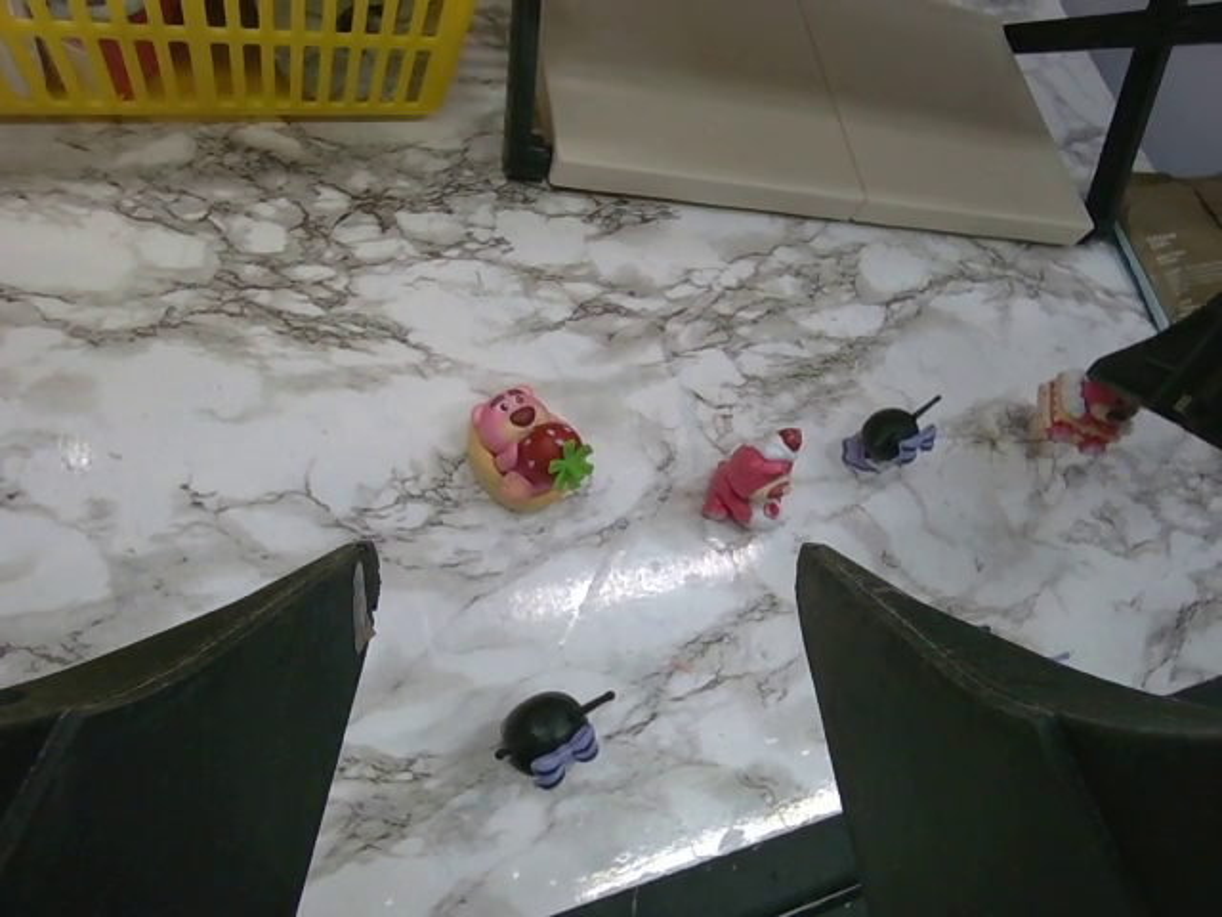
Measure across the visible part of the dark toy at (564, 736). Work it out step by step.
Real size ≈ 4.1 cm
Opposite edges: (505, 719), (598, 746)
Size in the image = √((598 - 505)² + (746 - 719)²) = 97 px
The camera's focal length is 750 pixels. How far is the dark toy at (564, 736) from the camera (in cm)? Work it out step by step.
Depth = focal length × real size / size in the image = 750 × 4.1 / 97 = 31.7 cm
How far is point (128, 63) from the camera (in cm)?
36.1
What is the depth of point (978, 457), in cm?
51.1
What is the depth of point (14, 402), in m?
0.334
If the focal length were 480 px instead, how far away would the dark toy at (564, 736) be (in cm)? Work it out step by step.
Depth = focal length × real size / size in the image = 480 × 4.1 / 97 = 20.3 cm
